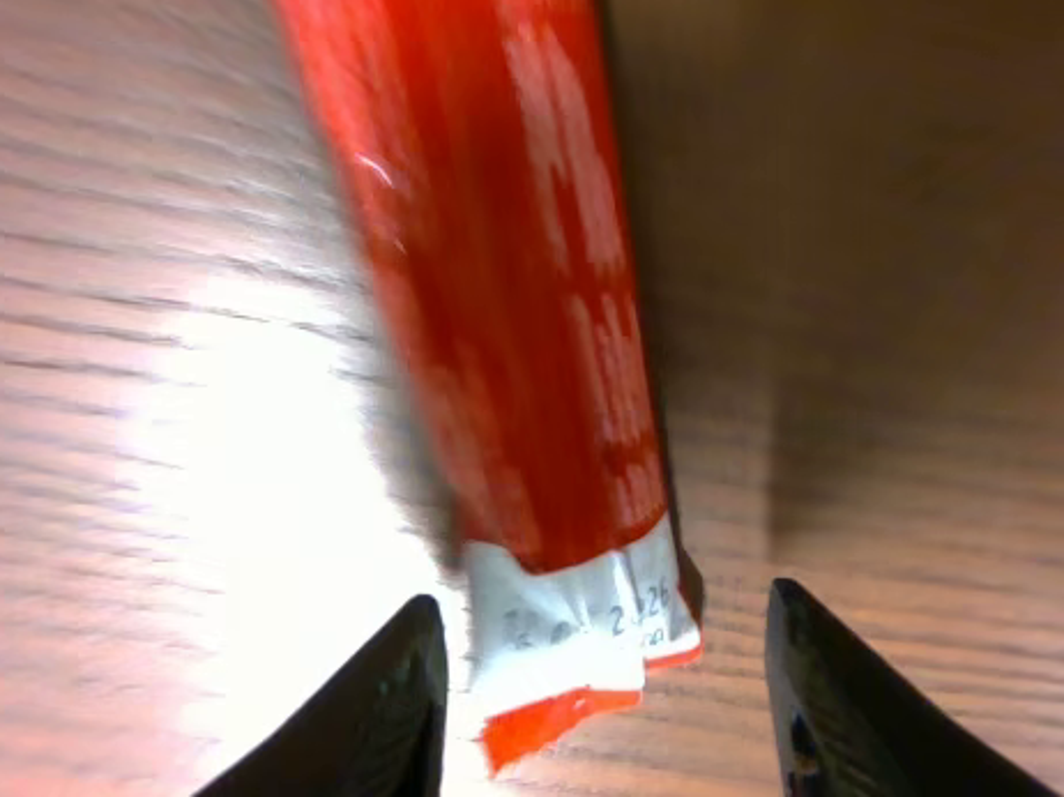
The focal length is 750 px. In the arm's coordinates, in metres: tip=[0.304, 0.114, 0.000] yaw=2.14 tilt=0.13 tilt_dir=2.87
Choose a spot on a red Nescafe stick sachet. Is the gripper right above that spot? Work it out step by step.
Red Nescafe stick sachet: pixel (447, 51)
Going straight down, the gripper lands at: (585, 653)
Error right in the image ≈ -0.013 m
Error up in the image ≈ 0.070 m
Image right, in the arm's axes = (cos(yaw), sin(yaw)) = (cos(2.14), sin(2.14)) = (-0.539, 0.842)
Image up, in the arm's axes = (-sin(yaw), cos(yaw)) = (-0.842, -0.539)
Move = error right · image right + error up · image up = -0.013 · (-0.539, 0.842) + 0.070 · (-0.842, -0.539) = (-0.052, -0.049) m
Goal = tip + move = (0.304, 0.114) + (-0.052, -0.049) = (0.252, 0.065) m
Length of the move = √((-0.052)² + (-0.049)²) = 0.071 m
Lined up (within 0.02 m)? 0.071 ≥ 0.02, so no
